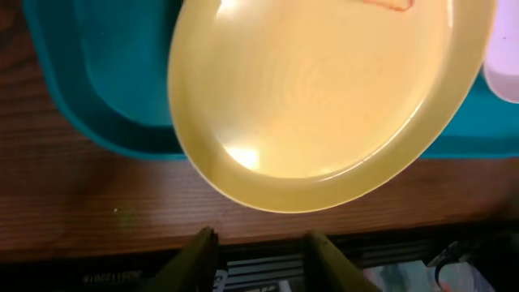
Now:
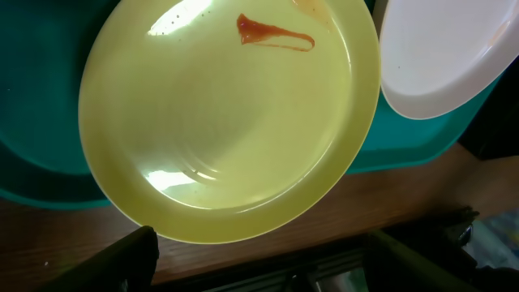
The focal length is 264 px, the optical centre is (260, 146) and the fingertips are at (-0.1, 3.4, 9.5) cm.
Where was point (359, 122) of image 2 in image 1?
[447, 100]
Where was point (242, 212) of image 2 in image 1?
[304, 184]
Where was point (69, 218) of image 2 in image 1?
[139, 168]
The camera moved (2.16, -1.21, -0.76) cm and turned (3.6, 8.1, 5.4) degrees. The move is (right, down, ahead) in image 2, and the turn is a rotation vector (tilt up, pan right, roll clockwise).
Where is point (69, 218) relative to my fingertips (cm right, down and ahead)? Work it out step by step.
In image 1: (139, 168)
Lens distortion: small
With the camera's turn undone = (139, 168) rotated by (-3.6, -8.1, -5.4) degrees = (93, 201)
Shift in x = 93 - 69 = 24 px
Pixels from centre = 93 - 260 = -167 px
Depth = (focal length * move right - pixels from centre * move ahead) / shift = (264 * 2.16 - (-167) * (-0.76)) / 24 = (570.24 - 126.92) / 24 = 443.32 / 24 = 18.5 cm
Right of the camera ~ -13.6 cm
Down from the camera ~ 5.1 cm
Offset = (right, down, depth) - fingertips = (-13.6, 5.1, 18.5) - (-0.1, 3.4, 9.5) = (-13.5, 1.7, 9.0) cm
Between the fingers? no
